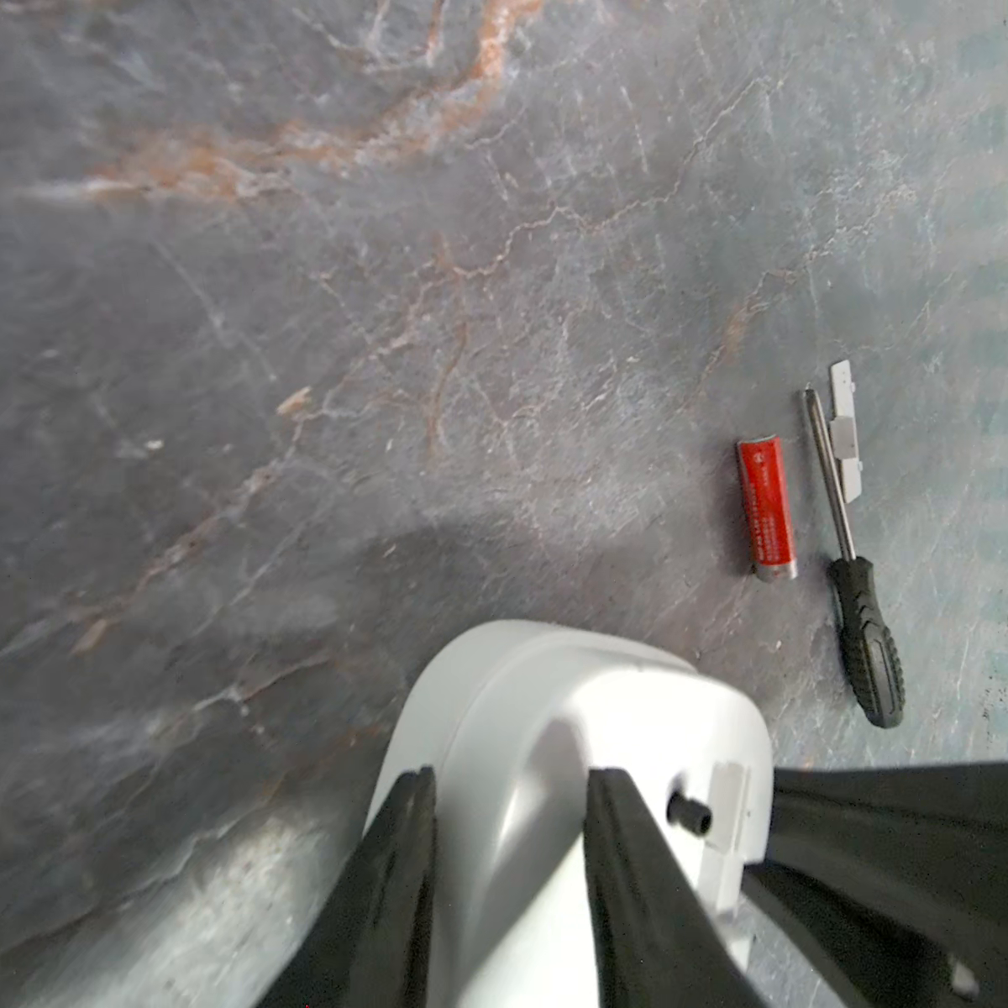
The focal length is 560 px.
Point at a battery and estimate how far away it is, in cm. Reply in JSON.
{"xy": [758, 453], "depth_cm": 18.9}
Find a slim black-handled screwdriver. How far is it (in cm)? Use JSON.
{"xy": [869, 656], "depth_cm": 23.9}
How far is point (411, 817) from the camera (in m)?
0.081
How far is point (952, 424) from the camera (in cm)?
33.9
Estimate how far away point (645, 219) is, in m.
0.165
